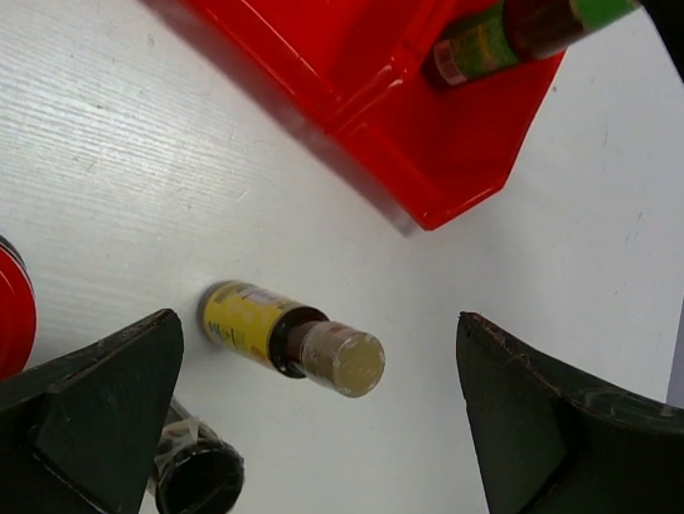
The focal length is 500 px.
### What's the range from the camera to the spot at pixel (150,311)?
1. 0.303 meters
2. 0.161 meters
1

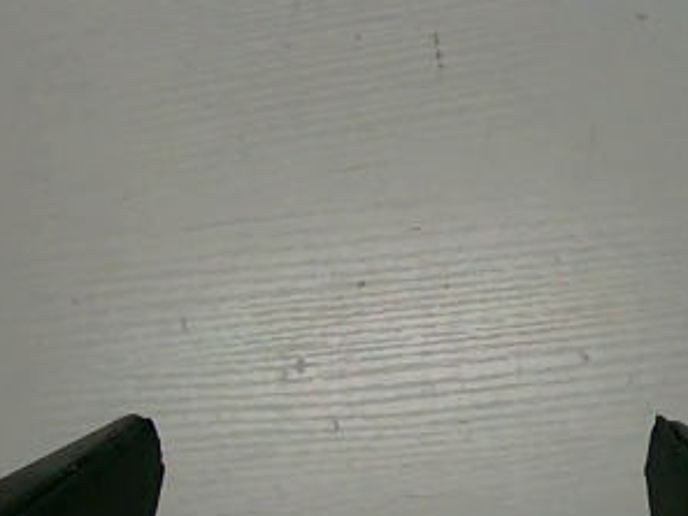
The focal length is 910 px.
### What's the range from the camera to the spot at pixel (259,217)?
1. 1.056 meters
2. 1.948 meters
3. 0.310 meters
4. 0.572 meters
3

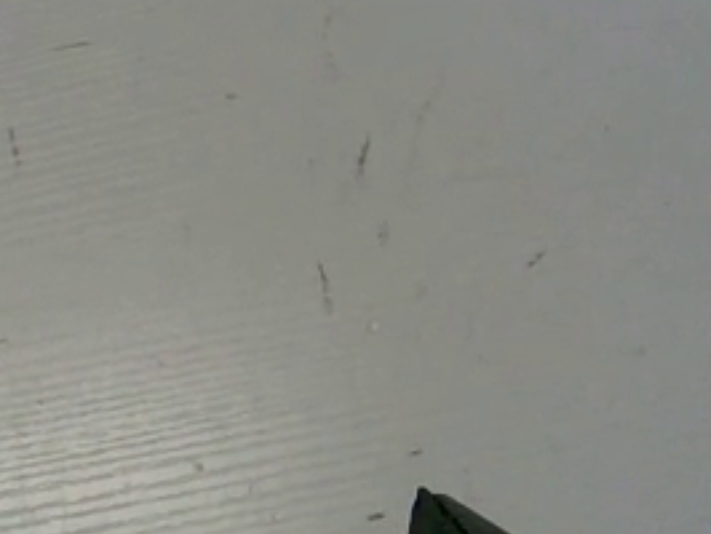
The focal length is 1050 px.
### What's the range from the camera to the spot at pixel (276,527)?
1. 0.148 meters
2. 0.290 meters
2

